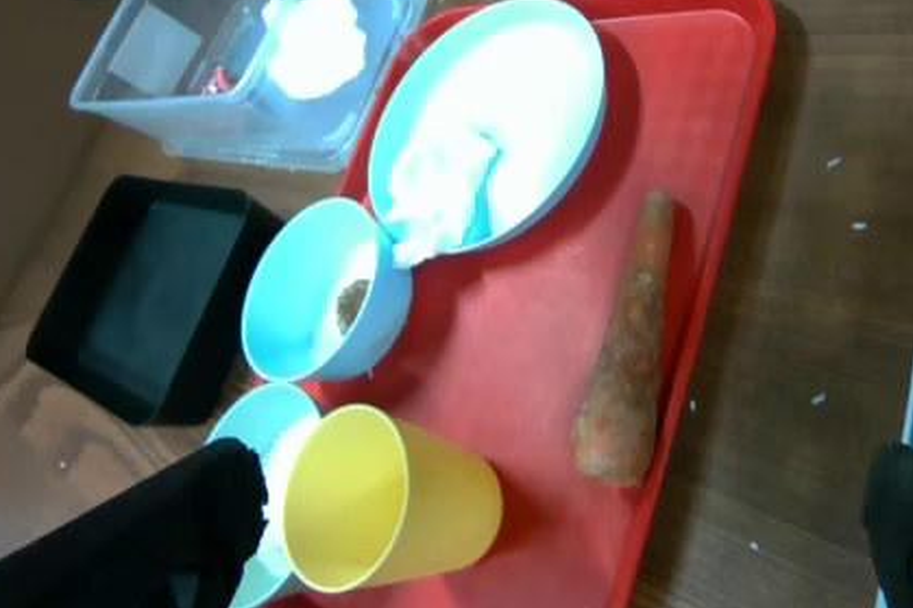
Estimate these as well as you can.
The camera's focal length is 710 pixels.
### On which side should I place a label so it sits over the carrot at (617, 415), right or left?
right

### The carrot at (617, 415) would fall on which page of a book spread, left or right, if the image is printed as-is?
right

